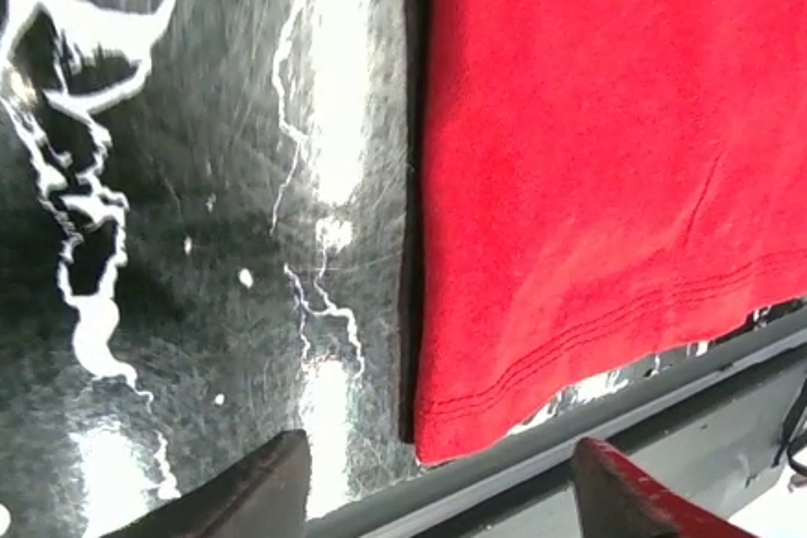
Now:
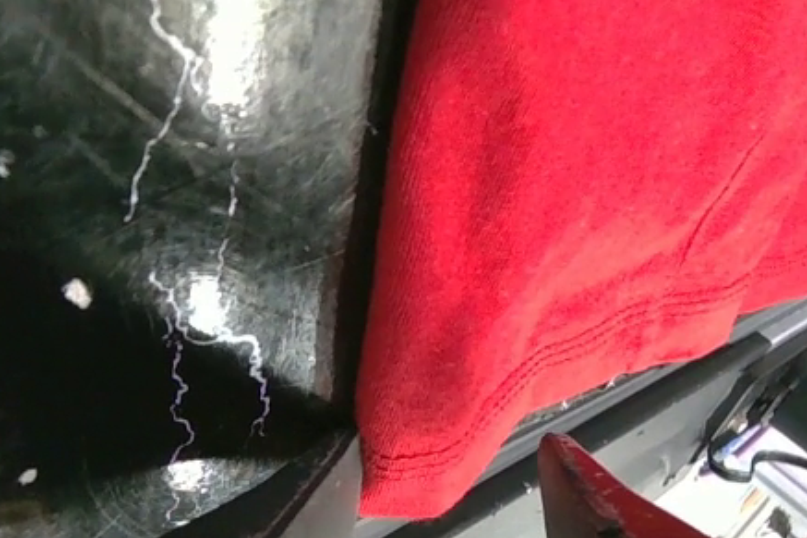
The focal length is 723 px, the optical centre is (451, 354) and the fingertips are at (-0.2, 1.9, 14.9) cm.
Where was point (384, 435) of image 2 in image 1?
[440, 384]
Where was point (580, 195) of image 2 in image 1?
[564, 200]
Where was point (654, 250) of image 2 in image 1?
[654, 245]
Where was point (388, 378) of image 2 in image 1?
[439, 340]
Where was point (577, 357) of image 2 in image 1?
[603, 336]
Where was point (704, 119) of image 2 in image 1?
[667, 140]
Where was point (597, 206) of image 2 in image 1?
[581, 208]
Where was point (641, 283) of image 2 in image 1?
[651, 274]
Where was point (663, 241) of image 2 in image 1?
[659, 237]
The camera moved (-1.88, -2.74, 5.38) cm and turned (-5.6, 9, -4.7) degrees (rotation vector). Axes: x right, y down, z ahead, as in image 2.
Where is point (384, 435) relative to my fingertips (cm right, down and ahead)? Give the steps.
In image 1: (440, 384)
Lens distortion: small
Corrected for the turn = (440, 384) rotated by (5.6, -9, 4.7) degrees = (326, 307)
Parallax in y = 307 - 435 = -128 px
Pixels from centre = 307 - 354 = -47 px
Depth = (focal length * move down - pixels from centre * move ahead) / parallax = (723 * (-2.74) - (-47) * 5.38) / (-128) = (-1981.02 - (-252.86)) / (-128) = -1728.16 / (-128) = 13.5 cm
Right of the camera = (x - centre x) * depth / focal length = (384 - 451) * 13.5 / 723 = -1.3 cm
Down from the camera = (y - centre y) * depth / focal length = (435 - 354) * 13.5 / 723 = 1.5 cm
From the fingertips = (right, down, depth) - fingertips = (-1.3, 1.5, 13.5) - (-0.2, 1.9, 14.9) = (-1.1, -0.4, -1.4) cm
Is that point where the fingertips would close? maybe
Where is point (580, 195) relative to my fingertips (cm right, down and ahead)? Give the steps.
In image 1: (564, 200)
Lens distortion: small
Corrected for the turn = (564, 200) rotated by (5.6, -9, 4.7) degrees = (466, 132)
Parallax in x = 466 - 580 = -114 px
Pixels from centre = 466 - 451 = 15 px
Depth = (focal length * move right - pixels from centre * move ahead) / parallax = (723 * (-1.88) - 15 * 5.38) / (-114) = (-1359.24 - 80.7) / (-114) = -1439.94 / (-114) = 12.6 cm
Right of the camera = (x - centre x) * depth / focal length = (580 - 451) * 12.6 / 723 = 2.2 cm
Down from the camera = (y - centre y) * depth / focal length = (195 - 354) * 12.6 / 723 = -2.8 cm
From the fingertips = (right, down, depth) - fingertips = (2.2, -2.8, 12.6) - (-0.2, 1.9, 14.9) = (2.4, -4.7, -2.3) cm
Is that point where the fingertips would close? no
